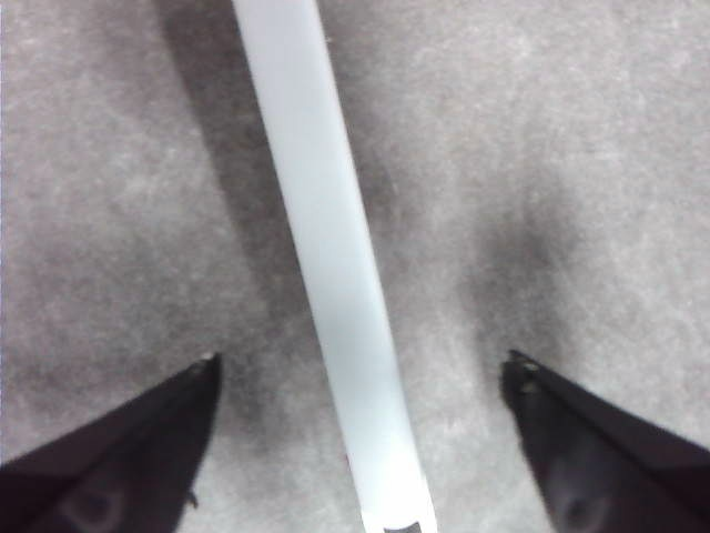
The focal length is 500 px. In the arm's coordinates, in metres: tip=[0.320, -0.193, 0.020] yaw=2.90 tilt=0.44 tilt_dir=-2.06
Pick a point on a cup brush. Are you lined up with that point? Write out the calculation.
Cup brush: pixel (332, 267)
Spot straight below the gripper: (363, 369)
Error right in the image ≈ -0.008 m
Error up in the image ≈ 0.026 m
Image right, in the arm's axes = (cos(yaw), sin(yaw)) = (cos(2.90), sin(2.90)) = (-0.971, 0.239)
Image up, in the arm's axes = (-sin(yaw), cos(yaw)) = (-0.239, -0.971)
Move = error right × image right + error up × image up = -0.008 × (-0.971, 0.239) + 0.026 × (-0.239, -0.971) = (0.002, -0.027) m
New position = tip + move = (0.320, -0.193) + (0.002, -0.027) = (0.322, -0.220) m
Length of the move = √(0.002² + (-0.027)²) = 0.027 m
Lined up (within 0.02 m)? 0.027 ≥ 0.02, so no
